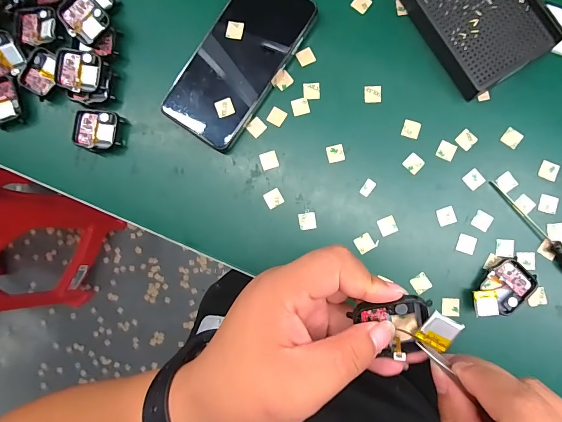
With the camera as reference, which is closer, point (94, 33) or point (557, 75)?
point (557, 75)

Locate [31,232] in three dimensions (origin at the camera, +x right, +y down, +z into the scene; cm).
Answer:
(-77.3, 6.8, 115.5)

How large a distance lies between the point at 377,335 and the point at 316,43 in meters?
0.271

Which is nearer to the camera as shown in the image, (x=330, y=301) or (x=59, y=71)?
(x=330, y=301)

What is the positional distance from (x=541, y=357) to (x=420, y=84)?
0.877 feet

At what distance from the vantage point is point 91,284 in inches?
43.63

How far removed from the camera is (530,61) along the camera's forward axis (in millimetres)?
283

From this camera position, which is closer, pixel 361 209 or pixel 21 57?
pixel 361 209

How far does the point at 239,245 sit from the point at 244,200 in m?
0.042

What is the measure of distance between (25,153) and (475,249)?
1.475ft

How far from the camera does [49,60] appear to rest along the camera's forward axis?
0.358 m

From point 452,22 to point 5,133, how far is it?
44.1 centimetres

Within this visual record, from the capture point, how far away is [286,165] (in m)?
0.324

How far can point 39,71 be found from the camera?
358mm

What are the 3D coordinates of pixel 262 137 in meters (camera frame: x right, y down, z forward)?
(-0.016, -0.071, 0.329)

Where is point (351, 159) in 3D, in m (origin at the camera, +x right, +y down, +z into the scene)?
(0.067, -0.048, 0.314)

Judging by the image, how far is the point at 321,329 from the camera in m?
0.208

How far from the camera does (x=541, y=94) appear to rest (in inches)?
11.29

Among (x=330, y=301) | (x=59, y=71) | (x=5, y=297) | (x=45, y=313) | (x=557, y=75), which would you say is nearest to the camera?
(x=330, y=301)

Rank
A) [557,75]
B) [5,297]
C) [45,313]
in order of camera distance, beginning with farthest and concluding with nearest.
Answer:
[45,313]
[5,297]
[557,75]

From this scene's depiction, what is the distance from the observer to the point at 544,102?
0.286 m

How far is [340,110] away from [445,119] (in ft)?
0.324

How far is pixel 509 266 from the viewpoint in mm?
278
